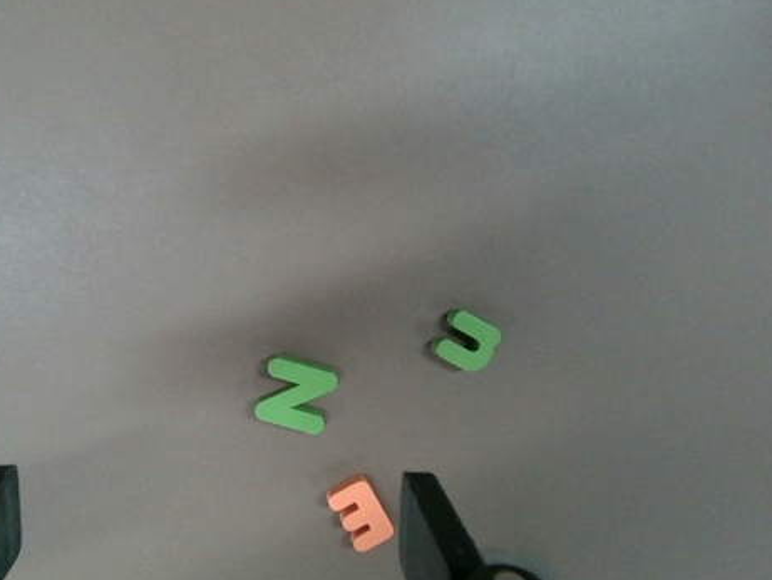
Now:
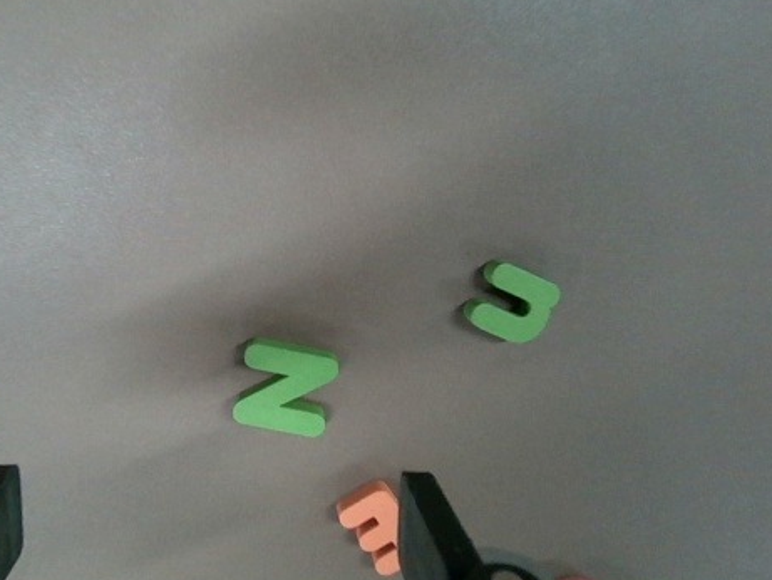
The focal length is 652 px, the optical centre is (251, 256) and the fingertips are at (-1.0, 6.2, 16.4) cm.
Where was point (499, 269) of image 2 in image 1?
[458, 315]
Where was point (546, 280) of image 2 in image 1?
[492, 326]
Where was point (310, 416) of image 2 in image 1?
[313, 417]
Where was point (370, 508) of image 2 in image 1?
[353, 495]
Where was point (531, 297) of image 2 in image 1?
[481, 338]
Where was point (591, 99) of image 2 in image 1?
[528, 199]
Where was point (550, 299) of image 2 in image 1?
[494, 340]
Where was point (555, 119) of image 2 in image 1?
[502, 211]
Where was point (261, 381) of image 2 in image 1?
[278, 388]
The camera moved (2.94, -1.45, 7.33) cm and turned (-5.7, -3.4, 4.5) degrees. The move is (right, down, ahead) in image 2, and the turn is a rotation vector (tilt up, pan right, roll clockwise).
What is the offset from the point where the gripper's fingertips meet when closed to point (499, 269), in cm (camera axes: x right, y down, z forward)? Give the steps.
Match in image 1: (458, 315)
Lens distortion: small
Without the rotation = (458, 315) rotated by (5.7, 3.4, -4.5) degrees = (502, 232)
Disparity in y = 232 - 269 = -37 px
Pixels from centre = 232 - 256 = -24 px
Depth = (focal length * move down - pixels from centre * move ahead) / disparity = (652 * (-1.45) - (-24) * 7.33) / (-37) = (-945.4 - (-175.92)) / (-37) = -769.48 / (-37) = 20.8 cm
Right of the camera = (x - centre x) * depth / focal length = (499 - 251) * 20.8 / 652 = 7.9 cm
Down from the camera = (y - centre y) * depth / focal length = (269 - 256) * 20.8 / 652 = 0.4 cm
Offset = (right, down, depth) - fingertips = (7.9, 0.4, 20.8) - (-1.0, 6.2, 16.4) = (8.9, -5.8, 4.4) cm
Between the fingers? no
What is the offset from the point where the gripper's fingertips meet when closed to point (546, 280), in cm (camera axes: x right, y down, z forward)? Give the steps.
Match in image 1: (492, 326)
Lens distortion: small
Without the rotation = (492, 326) rotated by (5.7, 3.4, -4.5) degrees = (538, 241)
Disparity in y = 241 - 280 = -39 px
Pixels from centre = 241 - 256 = -15 px
Depth = (focal length * move down - pixels from centre * move ahead) / disparity = (652 * (-1.45) - (-15) * 7.33) / (-39) = (-945.4 - (-109.95)) / (-39) = -835.45 / (-39) = 21.4 cm
Right of the camera = (x - centre x) * depth / focal length = (546 - 251) * 21.4 / 652 = 9.7 cm
Down from the camera = (y - centre y) * depth / focal length = (280 - 256) * 21.4 / 652 = 0.8 cm
Offset = (right, down, depth) - fingertips = (9.7, 0.8, 21.4) - (-1.0, 6.2, 16.4) = (10.7, -5.4, 5.0) cm
Between the fingers? no
